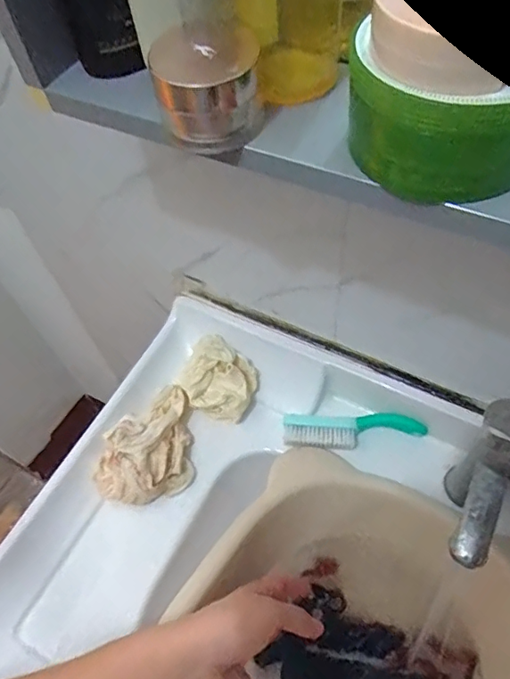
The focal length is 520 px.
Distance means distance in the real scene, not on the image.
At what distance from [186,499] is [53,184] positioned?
599 millimetres

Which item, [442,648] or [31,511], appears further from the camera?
[31,511]

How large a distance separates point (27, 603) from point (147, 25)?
1.746ft

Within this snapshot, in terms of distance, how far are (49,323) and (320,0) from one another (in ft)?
3.578

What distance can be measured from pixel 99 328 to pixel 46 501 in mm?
774

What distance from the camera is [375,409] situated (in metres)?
0.605

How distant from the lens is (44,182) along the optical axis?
0.868 meters

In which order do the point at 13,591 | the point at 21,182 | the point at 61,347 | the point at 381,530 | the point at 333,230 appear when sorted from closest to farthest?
the point at 333,230
the point at 13,591
the point at 381,530
the point at 21,182
the point at 61,347

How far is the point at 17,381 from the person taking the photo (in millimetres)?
1291

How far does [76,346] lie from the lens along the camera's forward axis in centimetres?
129.7

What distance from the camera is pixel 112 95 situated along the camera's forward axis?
0.396 meters

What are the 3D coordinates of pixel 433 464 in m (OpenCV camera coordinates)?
(0.202, 0.142, 0.585)

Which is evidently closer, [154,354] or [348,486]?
[348,486]

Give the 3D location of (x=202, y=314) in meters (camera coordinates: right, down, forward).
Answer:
(-0.065, -0.032, 0.648)

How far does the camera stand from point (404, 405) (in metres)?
0.594

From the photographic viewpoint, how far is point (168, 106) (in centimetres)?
27.9

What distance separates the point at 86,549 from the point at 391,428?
363 millimetres

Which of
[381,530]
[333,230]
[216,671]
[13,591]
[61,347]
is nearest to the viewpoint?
[216,671]

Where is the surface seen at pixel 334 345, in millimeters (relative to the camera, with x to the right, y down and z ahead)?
(93, 7, 599)

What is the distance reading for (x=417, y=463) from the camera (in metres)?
0.590

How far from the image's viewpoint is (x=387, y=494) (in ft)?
1.921

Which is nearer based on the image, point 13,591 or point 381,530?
point 13,591

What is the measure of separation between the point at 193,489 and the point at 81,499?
4.85 inches
